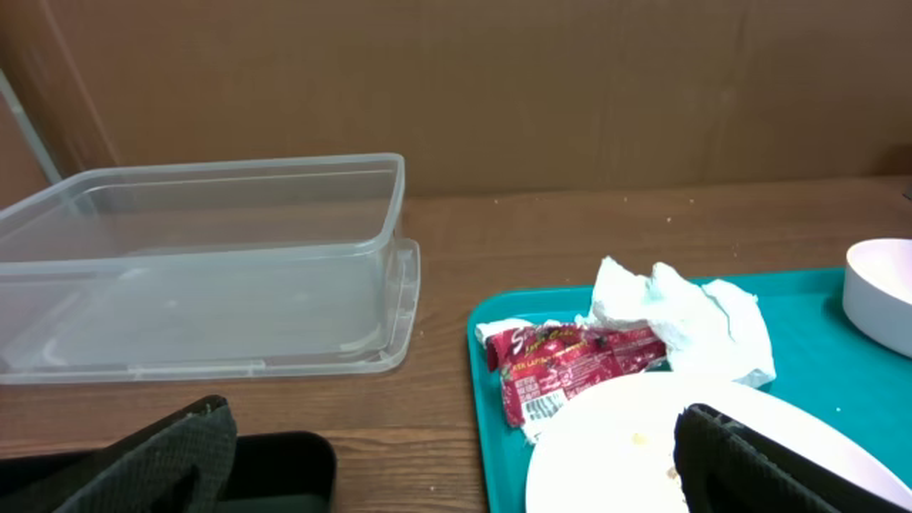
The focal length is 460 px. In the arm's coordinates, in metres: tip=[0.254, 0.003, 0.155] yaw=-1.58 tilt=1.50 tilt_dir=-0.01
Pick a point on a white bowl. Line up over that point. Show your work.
White bowl: pixel (878, 258)
Going straight down, the gripper lands: below the image
Gap right in the image ≈ 0.338 m
Gap up in the image ≈ 0.257 m
Image right, in the arm's axes = (cos(yaw), sin(yaw)) = (cos(-1.58), sin(-1.58)) = (-0.009, -1.000)
Image up, in the arm's axes = (-sin(yaw), cos(yaw)) = (1.000, -0.009)
Move = gap right × image right + gap up × image up = 0.338 × (-0.009, -1.000) + 0.257 × (1.000, -0.009) = (0.254, -0.340) m
Goal = tip + move = (0.254, 0.003) + (0.254, -0.340) = (0.508, -0.337) m
Length of the move = √(0.254² + (-0.340)²) = 0.424 m
Lined up to begin with (within 0.02 m)? 0.424 ≥ 0.02, so no
